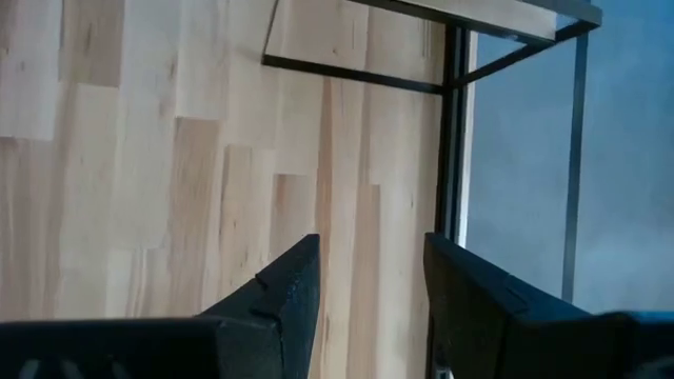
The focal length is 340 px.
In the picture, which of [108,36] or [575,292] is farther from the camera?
[575,292]

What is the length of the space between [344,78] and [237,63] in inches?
4.19

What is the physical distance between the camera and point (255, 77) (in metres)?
0.32

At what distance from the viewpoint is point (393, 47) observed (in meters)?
0.37

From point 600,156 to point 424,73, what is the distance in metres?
1.74

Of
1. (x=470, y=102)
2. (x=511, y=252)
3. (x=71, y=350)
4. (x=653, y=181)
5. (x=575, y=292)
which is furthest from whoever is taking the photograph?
(x=653, y=181)

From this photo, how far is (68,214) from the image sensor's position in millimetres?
279

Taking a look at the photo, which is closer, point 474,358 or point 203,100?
point 474,358

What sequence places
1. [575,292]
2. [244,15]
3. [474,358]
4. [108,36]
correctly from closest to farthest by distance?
1. [474,358]
2. [108,36]
3. [244,15]
4. [575,292]

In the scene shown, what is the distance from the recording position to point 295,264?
8.0 centimetres

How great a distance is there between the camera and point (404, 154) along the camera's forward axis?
1.236ft

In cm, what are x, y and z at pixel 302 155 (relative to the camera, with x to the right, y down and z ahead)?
(-4.1, -3.5, 34.1)

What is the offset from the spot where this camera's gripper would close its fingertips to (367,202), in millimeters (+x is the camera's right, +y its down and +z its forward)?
(14, -5, 254)

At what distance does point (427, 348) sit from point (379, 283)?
0.331 ft

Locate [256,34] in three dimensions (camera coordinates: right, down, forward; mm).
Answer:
(-83, -148, 324)

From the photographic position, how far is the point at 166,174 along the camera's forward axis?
0.30 metres

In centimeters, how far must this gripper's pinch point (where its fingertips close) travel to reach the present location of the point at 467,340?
3.9

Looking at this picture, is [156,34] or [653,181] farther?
[653,181]

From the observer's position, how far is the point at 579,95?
1.62 metres

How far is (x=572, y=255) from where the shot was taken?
1.62 metres

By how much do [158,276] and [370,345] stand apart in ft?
0.74

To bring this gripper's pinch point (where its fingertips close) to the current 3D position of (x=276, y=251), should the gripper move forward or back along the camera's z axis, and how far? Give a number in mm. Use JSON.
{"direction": "forward", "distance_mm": 225}

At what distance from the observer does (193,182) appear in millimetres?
309

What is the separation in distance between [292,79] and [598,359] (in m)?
0.33

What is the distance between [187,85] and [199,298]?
0.19 m

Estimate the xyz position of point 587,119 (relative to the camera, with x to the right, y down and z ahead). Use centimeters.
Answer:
(117.4, -34.1, 163.6)

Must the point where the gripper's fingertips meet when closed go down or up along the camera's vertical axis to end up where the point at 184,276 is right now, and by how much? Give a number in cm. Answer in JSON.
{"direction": "down", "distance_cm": 6.0}
